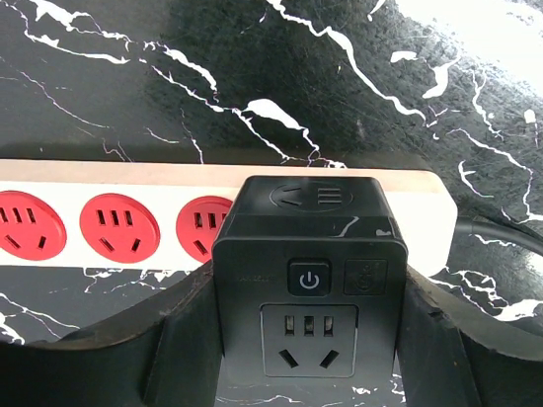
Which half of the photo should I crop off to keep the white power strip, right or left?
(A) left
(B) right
(A)
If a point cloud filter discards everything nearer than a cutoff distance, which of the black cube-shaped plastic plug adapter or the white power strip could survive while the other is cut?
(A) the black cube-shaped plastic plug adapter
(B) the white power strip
(B)
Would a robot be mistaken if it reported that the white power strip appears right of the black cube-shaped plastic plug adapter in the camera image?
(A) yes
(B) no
(B)
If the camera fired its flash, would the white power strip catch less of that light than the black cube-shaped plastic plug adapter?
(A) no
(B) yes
(B)
